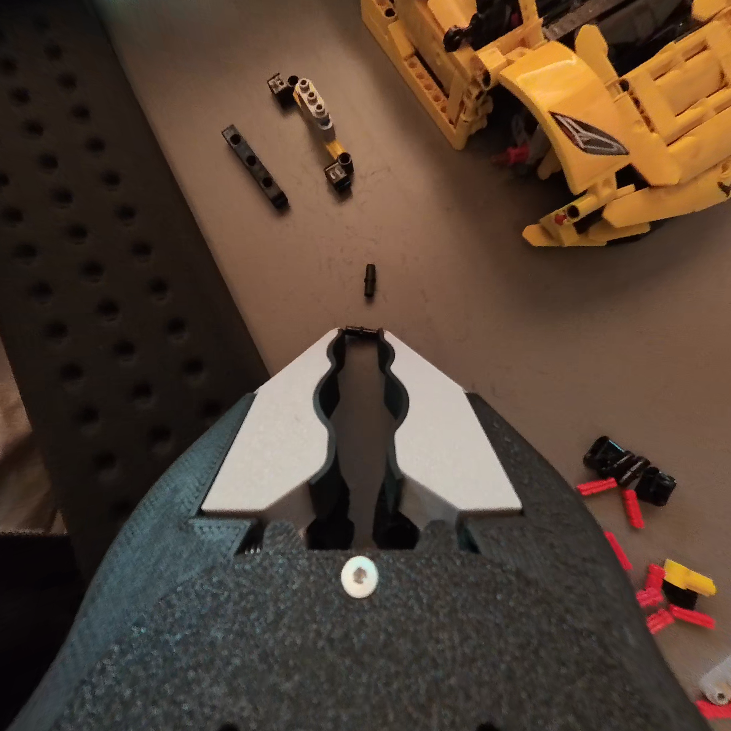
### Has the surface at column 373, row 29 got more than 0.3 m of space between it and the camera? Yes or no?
No

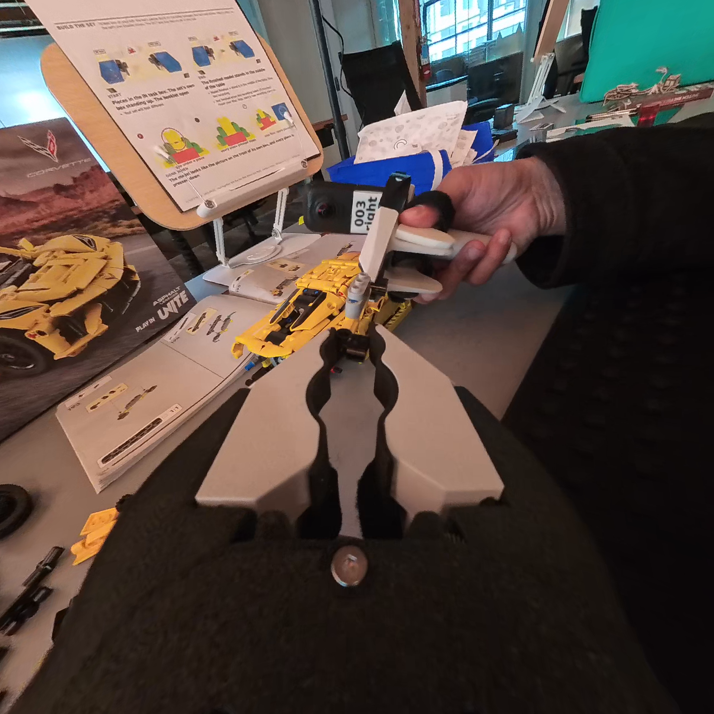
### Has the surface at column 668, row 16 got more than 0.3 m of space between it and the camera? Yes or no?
Yes

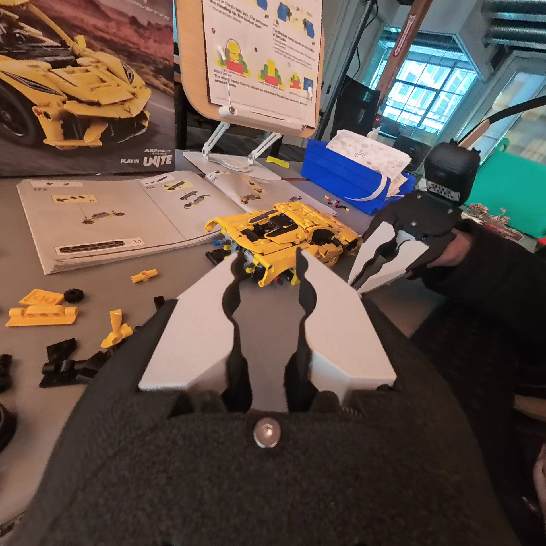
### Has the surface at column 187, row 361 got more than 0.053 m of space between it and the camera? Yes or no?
Yes

